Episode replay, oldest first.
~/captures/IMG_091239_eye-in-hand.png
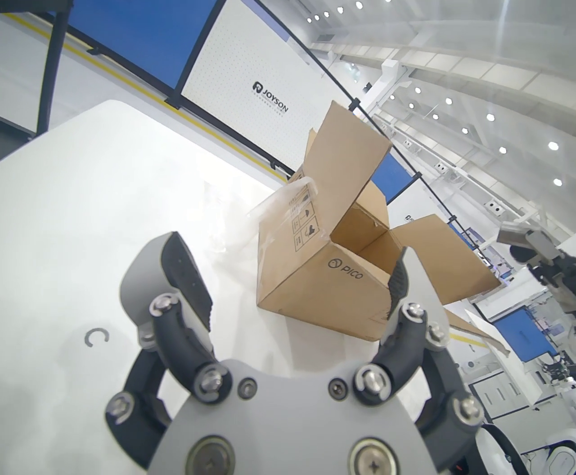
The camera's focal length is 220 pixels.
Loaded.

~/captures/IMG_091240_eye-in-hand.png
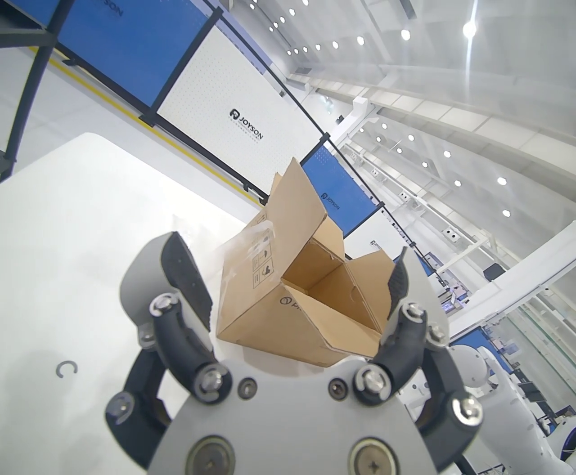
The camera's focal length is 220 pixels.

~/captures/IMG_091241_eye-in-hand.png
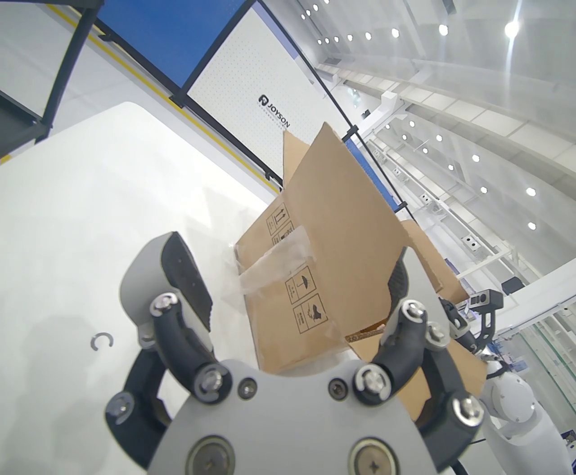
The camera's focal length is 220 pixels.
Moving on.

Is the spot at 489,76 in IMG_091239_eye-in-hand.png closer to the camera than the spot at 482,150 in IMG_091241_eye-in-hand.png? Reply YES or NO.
YES
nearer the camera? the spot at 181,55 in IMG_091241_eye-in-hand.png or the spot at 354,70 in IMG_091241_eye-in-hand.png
the spot at 181,55 in IMG_091241_eye-in-hand.png
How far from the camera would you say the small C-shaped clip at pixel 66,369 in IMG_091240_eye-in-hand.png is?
around 0.20 m
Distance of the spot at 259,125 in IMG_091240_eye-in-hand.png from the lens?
around 2.22 m
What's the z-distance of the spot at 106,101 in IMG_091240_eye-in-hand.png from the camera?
around 1.68 m
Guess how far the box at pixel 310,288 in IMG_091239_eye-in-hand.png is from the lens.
around 0.30 m
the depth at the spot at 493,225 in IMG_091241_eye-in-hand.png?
around 6.45 m
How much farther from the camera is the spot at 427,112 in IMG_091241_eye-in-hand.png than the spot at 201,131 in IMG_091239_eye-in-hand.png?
4.98 m
